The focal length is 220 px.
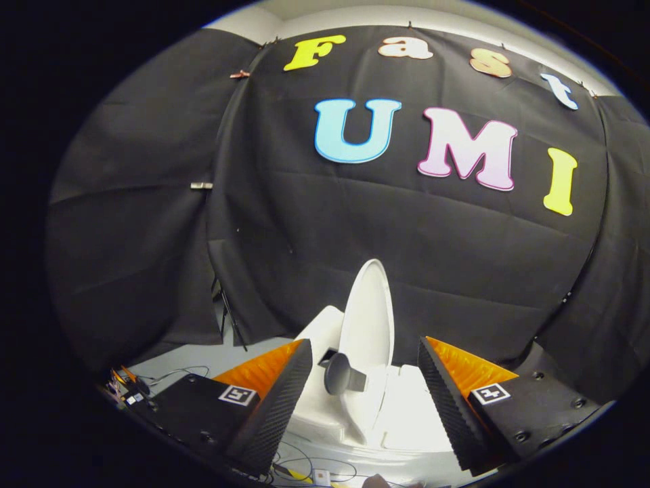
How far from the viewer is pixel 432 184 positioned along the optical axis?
671 millimetres

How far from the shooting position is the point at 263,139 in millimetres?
845

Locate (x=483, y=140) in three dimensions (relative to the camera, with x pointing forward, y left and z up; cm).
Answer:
(53.4, -53.6, 43.8)

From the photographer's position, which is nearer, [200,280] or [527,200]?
[527,200]

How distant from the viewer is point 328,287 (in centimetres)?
97.9

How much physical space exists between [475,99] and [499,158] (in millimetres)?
297

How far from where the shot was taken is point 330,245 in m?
0.90

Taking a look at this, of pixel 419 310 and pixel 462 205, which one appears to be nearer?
pixel 462 205

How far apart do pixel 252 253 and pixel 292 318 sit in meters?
0.47

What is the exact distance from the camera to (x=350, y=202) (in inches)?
31.81

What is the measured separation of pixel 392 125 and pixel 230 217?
33.07 inches

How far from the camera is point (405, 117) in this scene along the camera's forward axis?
0.63 meters

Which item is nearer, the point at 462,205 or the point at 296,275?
the point at 462,205

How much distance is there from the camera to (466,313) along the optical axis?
76.0 cm

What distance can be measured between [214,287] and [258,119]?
40.45 inches

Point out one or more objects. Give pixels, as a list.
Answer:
- white toilet [336,400]

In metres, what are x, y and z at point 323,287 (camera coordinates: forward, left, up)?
(0.990, 0.009, -0.229)

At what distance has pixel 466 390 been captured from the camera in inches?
2.37
